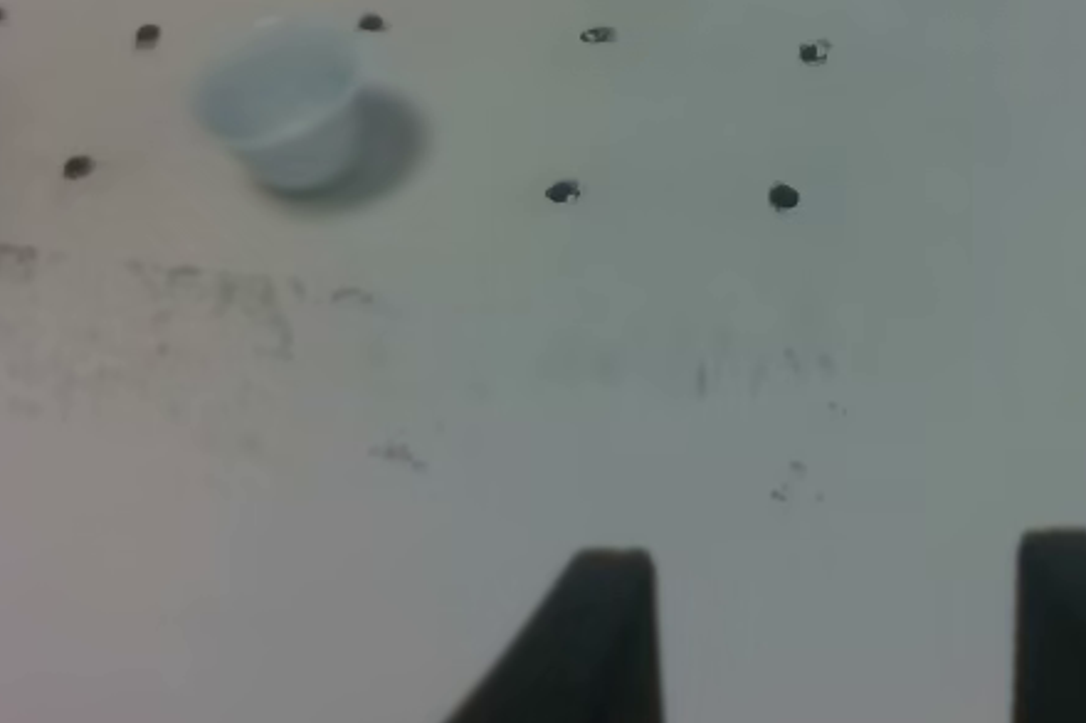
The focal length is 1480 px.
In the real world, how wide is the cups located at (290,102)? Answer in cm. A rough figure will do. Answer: 5 cm, roughly.
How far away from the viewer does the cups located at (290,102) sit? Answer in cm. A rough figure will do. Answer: 48 cm or so.
